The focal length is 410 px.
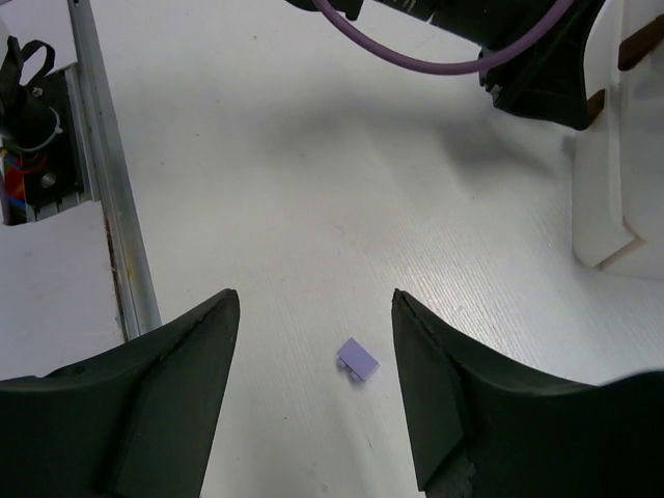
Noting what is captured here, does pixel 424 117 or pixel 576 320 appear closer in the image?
pixel 576 320

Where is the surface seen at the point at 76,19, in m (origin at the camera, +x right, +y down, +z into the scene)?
(-0.388, -0.357, 0.608)

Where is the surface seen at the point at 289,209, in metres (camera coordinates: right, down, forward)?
(-0.045, -0.049, 0.436)

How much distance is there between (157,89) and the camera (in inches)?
20.78

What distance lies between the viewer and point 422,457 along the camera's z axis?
10.4cm

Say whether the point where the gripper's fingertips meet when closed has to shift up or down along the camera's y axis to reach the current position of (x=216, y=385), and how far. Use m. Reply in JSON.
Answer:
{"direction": "down", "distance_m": 0.023}

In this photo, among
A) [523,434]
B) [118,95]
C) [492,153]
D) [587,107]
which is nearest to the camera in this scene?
[523,434]

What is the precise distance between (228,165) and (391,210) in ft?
0.643

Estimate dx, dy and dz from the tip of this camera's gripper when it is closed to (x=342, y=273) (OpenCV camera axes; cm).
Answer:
(1.7, 0.1, 25.3)

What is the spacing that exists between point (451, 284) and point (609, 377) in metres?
0.147

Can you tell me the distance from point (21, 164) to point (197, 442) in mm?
560

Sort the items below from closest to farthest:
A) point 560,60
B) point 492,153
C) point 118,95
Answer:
point 560,60
point 492,153
point 118,95

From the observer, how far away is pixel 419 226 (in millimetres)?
405

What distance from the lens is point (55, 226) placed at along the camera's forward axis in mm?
476

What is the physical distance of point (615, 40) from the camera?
340 millimetres

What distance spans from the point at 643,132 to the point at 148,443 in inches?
13.18

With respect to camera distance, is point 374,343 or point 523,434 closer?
point 523,434

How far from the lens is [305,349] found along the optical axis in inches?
15.10

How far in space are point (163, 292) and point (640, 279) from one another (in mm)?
459

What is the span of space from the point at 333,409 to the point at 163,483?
29.2 centimetres

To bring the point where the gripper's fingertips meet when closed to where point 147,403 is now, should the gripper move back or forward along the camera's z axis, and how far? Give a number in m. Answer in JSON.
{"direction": "back", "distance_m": 0.072}

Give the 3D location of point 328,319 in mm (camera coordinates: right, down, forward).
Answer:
(-4, 61, 389)

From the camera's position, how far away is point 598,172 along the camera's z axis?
323 millimetres

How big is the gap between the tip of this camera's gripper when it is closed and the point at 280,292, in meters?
0.262

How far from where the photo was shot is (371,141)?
0.447 m

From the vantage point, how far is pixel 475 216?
15.72 inches

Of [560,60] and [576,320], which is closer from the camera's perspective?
[560,60]
